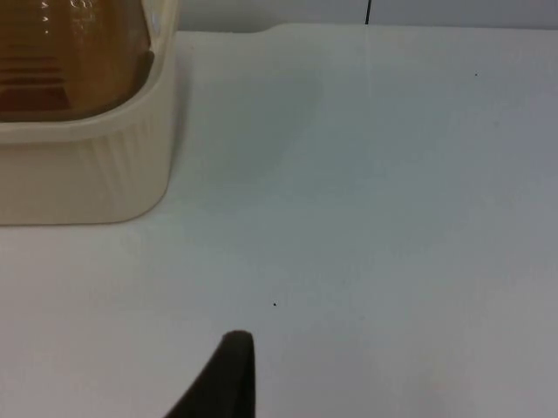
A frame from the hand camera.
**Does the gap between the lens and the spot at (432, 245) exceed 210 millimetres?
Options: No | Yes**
Yes

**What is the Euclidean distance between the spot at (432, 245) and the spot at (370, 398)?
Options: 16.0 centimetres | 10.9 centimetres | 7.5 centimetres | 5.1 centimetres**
16.0 centimetres

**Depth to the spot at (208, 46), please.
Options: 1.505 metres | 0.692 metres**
0.692 metres

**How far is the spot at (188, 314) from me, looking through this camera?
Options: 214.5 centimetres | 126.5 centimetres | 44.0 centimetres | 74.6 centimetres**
44.0 centimetres

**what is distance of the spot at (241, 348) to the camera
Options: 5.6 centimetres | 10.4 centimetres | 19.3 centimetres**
10.4 centimetres

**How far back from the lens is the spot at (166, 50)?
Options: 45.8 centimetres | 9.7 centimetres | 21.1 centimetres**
45.8 centimetres

